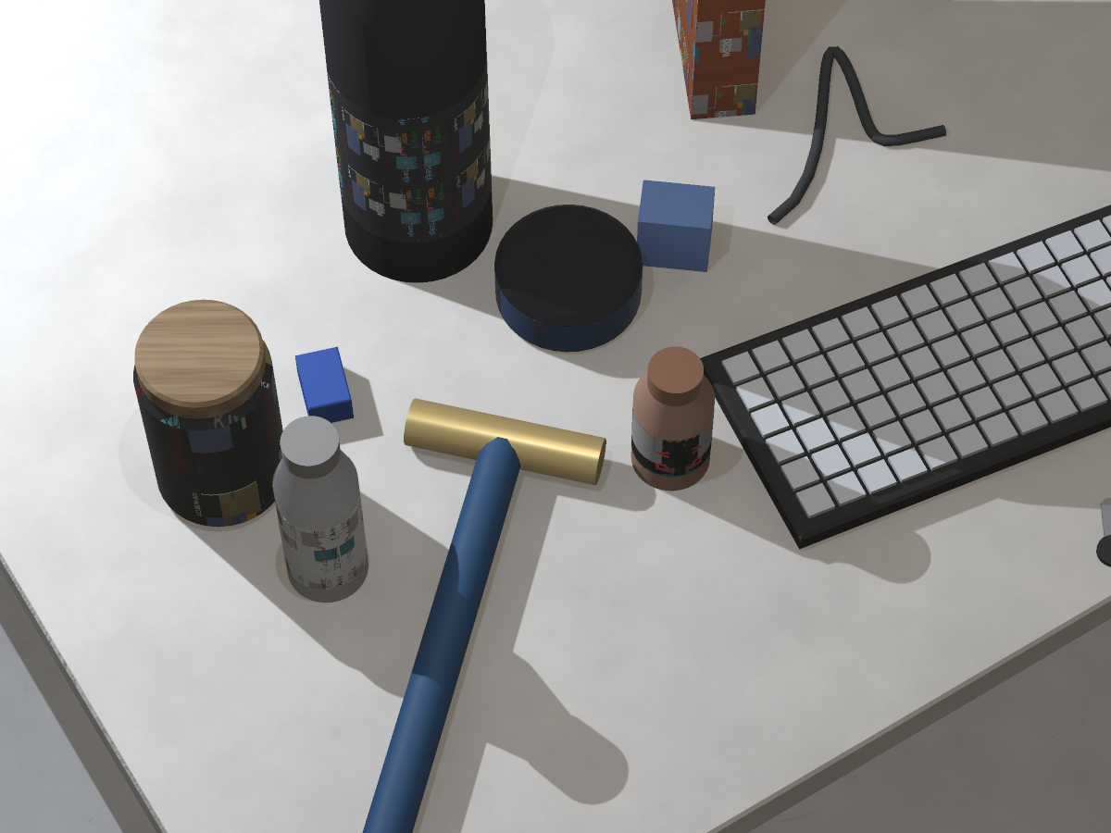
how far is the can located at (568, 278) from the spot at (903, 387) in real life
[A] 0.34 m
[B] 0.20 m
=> [B] 0.20 m
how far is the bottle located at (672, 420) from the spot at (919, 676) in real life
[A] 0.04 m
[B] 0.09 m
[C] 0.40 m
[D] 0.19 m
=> [D] 0.19 m
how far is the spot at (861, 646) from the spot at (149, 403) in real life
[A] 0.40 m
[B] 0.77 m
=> [A] 0.40 m
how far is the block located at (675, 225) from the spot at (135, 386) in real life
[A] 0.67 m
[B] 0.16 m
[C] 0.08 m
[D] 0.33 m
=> [D] 0.33 m
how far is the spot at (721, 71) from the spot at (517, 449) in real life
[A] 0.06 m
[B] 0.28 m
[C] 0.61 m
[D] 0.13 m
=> [B] 0.28 m
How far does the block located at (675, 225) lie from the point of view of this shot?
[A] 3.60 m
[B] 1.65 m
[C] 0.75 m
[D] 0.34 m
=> [B] 1.65 m
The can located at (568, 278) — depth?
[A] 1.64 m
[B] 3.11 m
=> [A] 1.64 m
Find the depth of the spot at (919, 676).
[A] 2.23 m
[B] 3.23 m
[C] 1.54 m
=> [C] 1.54 m
